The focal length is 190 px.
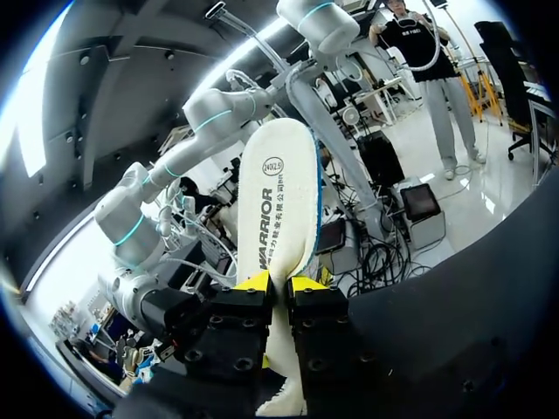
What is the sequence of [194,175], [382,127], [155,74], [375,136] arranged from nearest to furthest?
[375,136], [155,74], [382,127], [194,175]

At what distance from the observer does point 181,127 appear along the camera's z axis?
404.4 cm

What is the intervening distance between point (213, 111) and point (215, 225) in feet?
7.50

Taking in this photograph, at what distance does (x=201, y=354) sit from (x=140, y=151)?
5797mm

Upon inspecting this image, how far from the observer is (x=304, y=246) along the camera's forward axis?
108mm

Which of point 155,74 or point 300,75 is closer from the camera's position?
point 300,75

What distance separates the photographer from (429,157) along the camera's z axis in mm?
1552

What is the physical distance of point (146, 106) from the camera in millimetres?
2726

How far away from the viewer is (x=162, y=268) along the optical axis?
50.79 inches

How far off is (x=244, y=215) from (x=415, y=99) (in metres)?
5.11

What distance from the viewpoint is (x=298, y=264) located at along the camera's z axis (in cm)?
10.7

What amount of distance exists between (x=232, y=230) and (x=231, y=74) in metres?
2.36

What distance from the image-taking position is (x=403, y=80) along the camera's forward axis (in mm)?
2988

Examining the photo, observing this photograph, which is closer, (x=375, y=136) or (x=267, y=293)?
(x=267, y=293)

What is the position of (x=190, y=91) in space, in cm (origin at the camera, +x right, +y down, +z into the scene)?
(-222.7, -281.8, 351.6)

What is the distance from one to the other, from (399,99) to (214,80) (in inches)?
177.44

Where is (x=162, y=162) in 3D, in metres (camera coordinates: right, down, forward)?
(-0.330, -0.118, 0.426)

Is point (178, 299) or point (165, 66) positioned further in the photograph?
point (165, 66)

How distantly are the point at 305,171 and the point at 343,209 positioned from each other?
1071 mm

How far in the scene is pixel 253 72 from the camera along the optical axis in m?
4.12

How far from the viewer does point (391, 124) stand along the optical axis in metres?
2.93

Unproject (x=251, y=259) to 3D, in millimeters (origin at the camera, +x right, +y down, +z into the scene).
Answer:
(-21, 38, 124)

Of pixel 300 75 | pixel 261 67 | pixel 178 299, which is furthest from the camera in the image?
pixel 261 67
